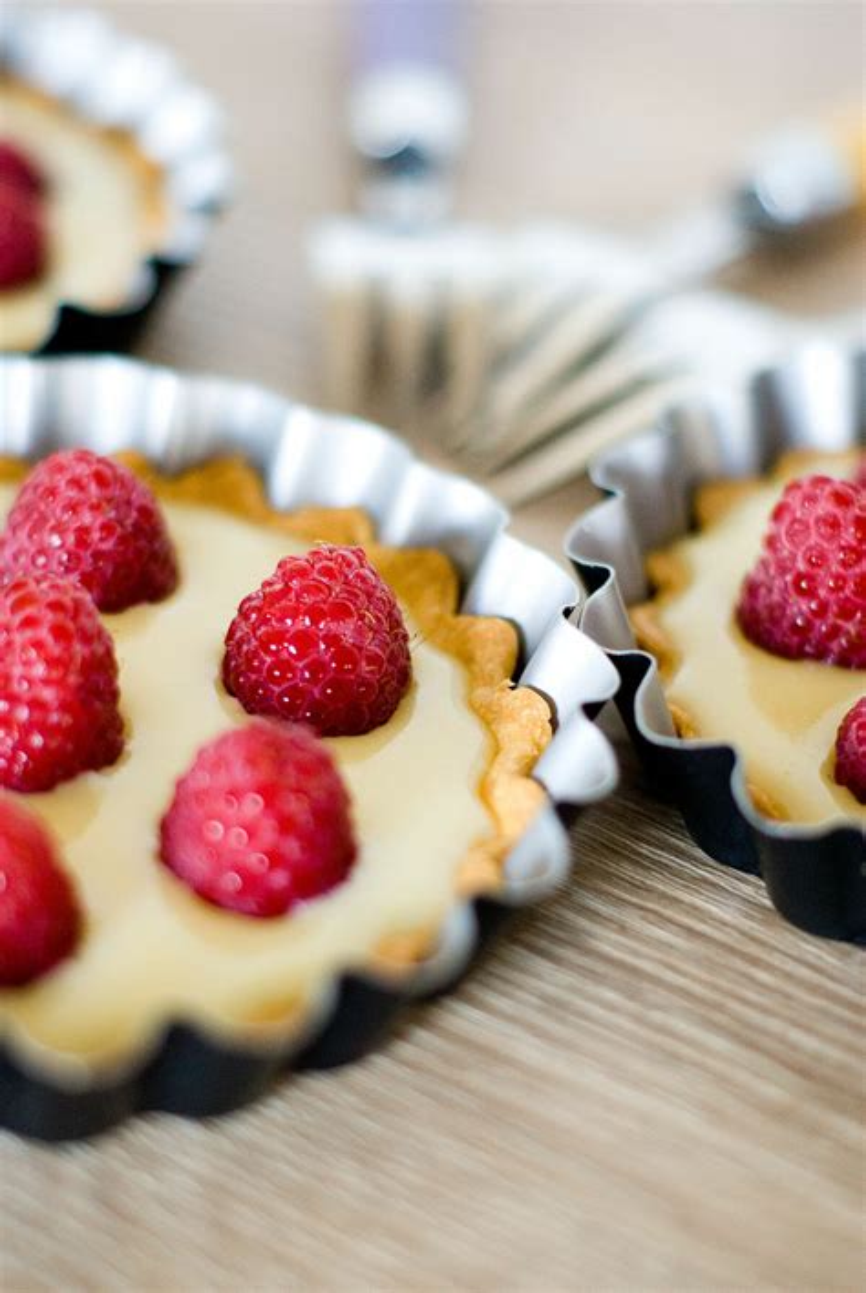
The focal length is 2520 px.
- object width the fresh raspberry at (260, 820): 20mm
